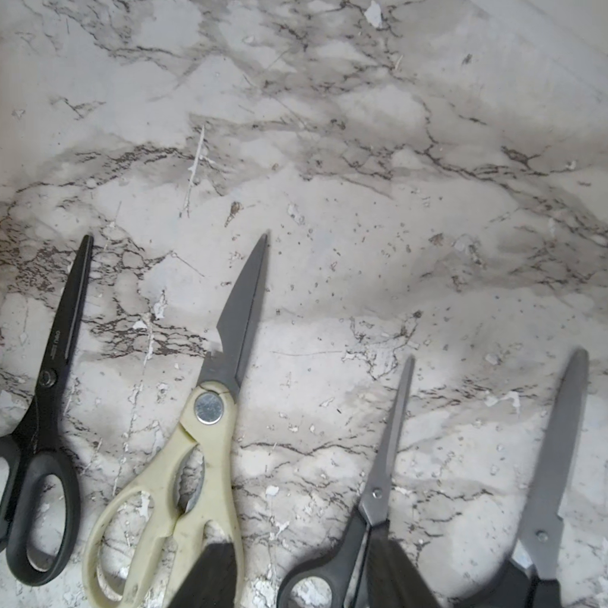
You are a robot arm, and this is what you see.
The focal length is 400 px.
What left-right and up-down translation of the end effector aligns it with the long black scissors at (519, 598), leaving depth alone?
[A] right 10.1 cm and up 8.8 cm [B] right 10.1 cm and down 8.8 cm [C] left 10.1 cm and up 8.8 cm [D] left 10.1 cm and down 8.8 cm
[B] right 10.1 cm and down 8.8 cm
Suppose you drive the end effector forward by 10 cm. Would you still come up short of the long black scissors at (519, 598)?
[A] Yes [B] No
[B] No
